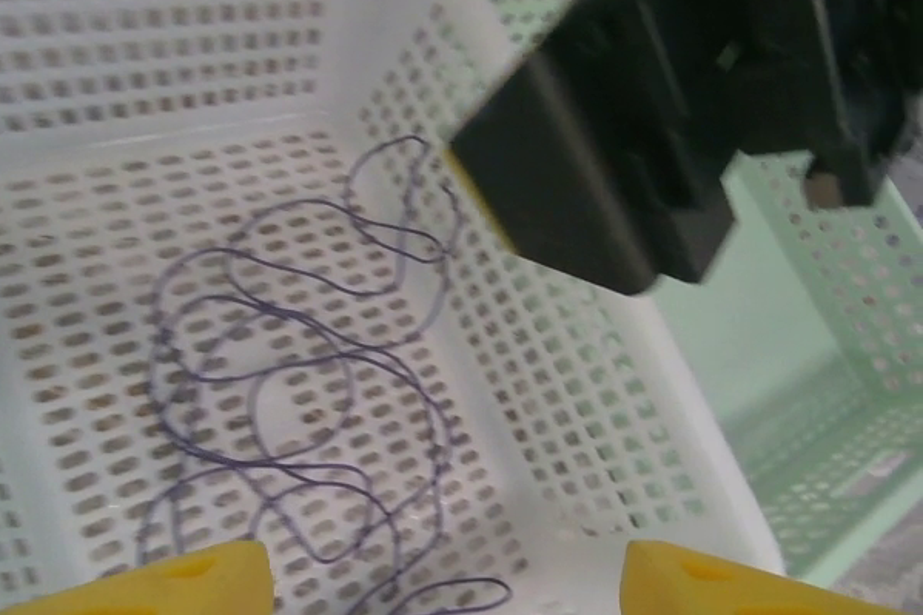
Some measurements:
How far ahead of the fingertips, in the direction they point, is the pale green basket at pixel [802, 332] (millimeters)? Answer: Looks like 323 millimeters.
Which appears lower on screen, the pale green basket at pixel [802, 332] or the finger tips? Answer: In the photo, the finger tips appear lower than the pale green basket at pixel [802, 332].
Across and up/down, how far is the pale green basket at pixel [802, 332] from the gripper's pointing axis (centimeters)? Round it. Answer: The alignment correction needed for the pale green basket at pixel [802, 332] in the gripper frame is 25 centimeters to the right and 10 centimeters down.
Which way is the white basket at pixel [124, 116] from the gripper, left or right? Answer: For the white basket at pixel [124, 116], it's left.
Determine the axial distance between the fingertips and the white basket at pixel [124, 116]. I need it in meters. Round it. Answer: The white basket at pixel [124, 116] is 0.22 meters ahead.
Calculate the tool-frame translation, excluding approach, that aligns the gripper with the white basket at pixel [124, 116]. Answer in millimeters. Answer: The sideways and vertical offset from the gripper's axis to the white basket at pixel [124, 116] is 148 millimeters to the left and 49 millimeters up.
